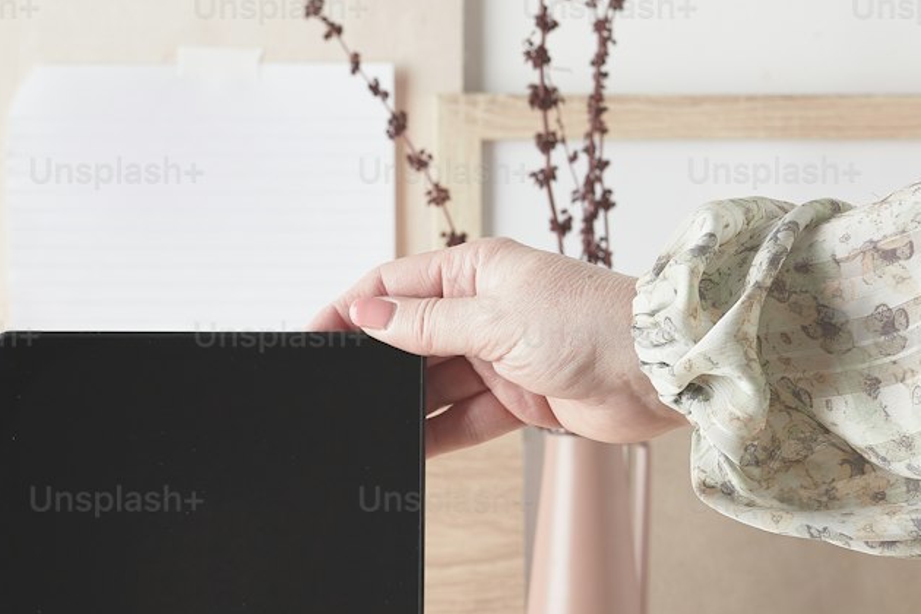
The physical width of the lined notepad located at column 192, row 190 comes out to 17 centimeters.
The estimated depth of the lined notepad located at column 192, row 190 from the camera is 141 centimeters.
